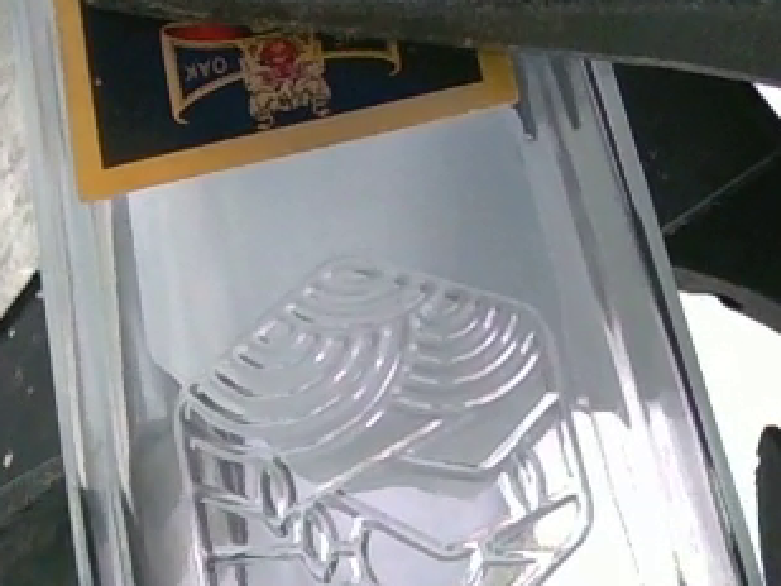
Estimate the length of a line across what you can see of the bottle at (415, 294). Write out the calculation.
Real span ≈ 6.3 cm
Endpoints: (50, 340), (665, 263)
Span in pixels = √((665 - 50)² + (340 - 263)²) = 620 px
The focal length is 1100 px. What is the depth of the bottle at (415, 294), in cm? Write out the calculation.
Distance from the camera = focal length · real span / span in pixels = 1100 · 6.3 / 620 = 11.2 cm
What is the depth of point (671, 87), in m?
0.18
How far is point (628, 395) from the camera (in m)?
0.11
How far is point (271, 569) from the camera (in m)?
0.10
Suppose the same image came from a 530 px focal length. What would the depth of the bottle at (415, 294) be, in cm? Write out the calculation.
Distance from the camera = focal length · real span / span in pixels = 530 · 6.3 / 620 = 5.4 cm
